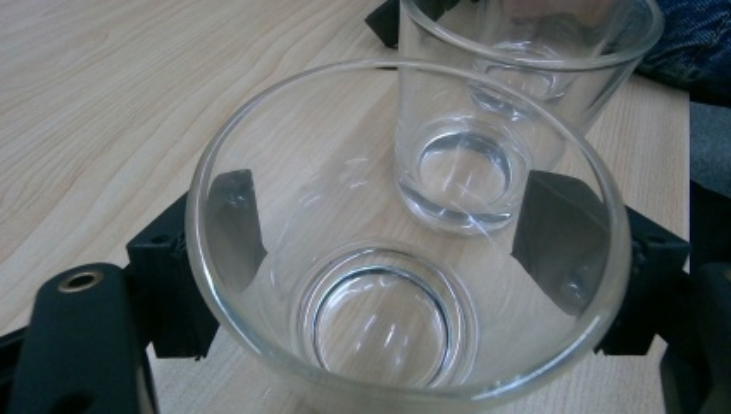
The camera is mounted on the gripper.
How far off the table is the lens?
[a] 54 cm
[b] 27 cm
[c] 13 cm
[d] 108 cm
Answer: c
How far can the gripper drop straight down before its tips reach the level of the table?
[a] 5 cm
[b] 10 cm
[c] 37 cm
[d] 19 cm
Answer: a
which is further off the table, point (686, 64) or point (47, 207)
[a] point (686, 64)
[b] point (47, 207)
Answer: a
